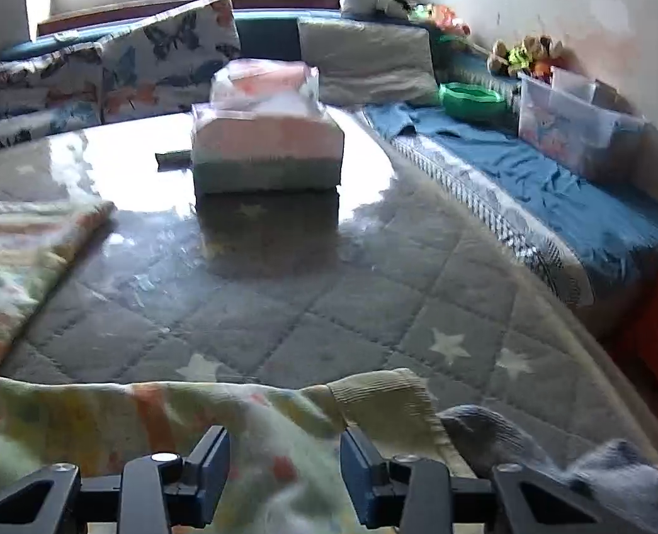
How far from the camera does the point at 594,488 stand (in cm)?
12.4

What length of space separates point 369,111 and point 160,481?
175.9 centimetres

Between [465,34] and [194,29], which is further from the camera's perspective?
[465,34]

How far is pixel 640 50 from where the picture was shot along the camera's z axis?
1.222 m

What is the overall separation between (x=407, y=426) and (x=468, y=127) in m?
1.621

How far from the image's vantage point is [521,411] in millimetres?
202

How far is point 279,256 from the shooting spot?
29.5 centimetres

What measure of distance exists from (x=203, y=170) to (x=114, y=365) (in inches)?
7.20

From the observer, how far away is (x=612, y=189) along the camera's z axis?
1.307m

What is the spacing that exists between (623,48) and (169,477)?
1.829m

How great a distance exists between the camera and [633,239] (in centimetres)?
103.4

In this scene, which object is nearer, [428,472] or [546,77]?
[428,472]

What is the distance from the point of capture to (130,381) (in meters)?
0.200

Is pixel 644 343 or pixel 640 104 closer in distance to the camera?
pixel 644 343

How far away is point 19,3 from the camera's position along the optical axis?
1446 millimetres

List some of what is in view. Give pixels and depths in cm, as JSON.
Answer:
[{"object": "glossy bench", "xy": [133, 158], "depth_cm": 43.1}]

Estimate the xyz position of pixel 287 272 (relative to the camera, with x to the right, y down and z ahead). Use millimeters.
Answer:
(-25, 3, 281)

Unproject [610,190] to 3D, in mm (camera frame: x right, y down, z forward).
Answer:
(905, -269, 1296)
